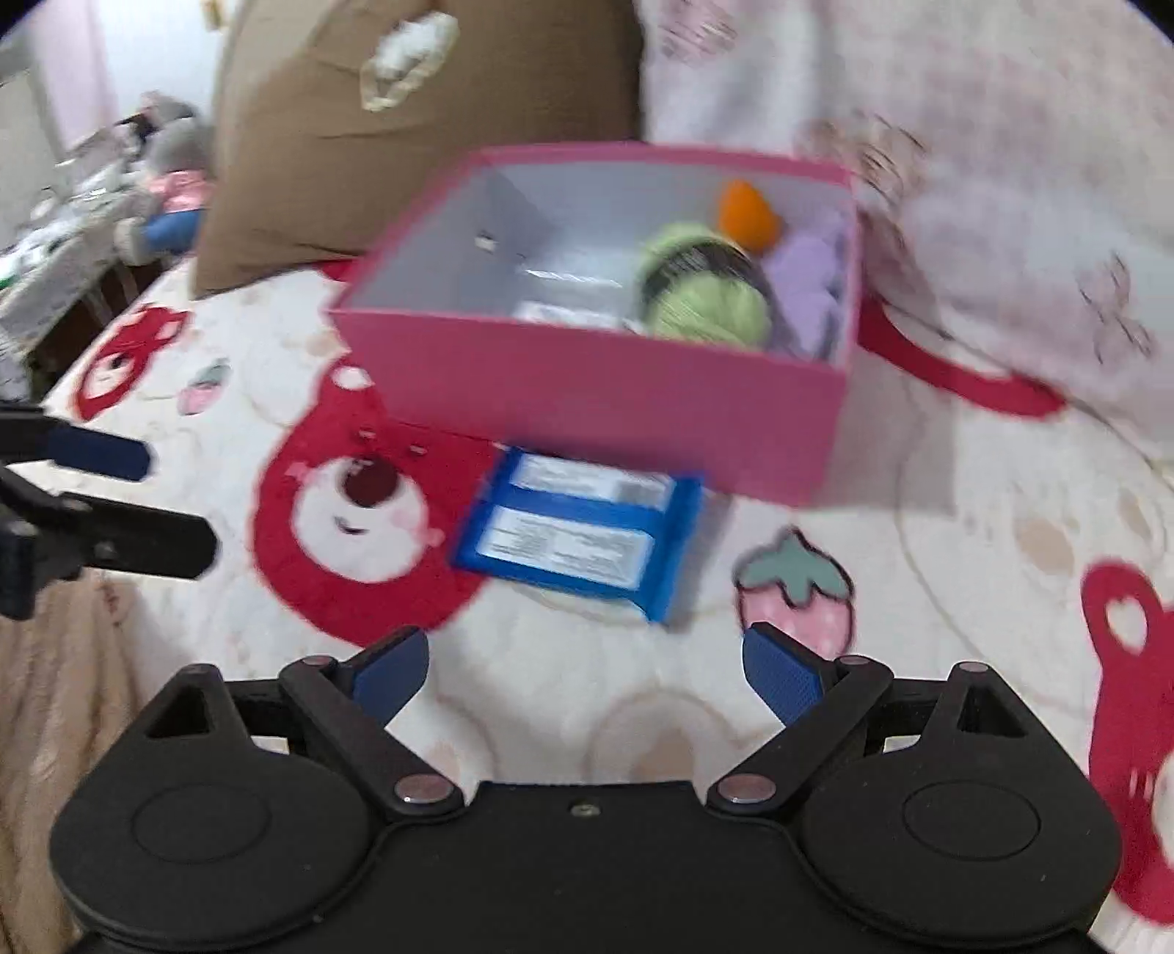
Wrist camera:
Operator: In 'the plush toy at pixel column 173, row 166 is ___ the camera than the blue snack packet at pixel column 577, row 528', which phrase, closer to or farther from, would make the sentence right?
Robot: farther from
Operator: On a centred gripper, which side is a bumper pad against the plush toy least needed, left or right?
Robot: right
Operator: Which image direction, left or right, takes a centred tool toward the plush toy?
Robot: left
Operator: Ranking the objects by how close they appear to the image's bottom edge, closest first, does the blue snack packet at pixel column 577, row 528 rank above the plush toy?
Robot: yes
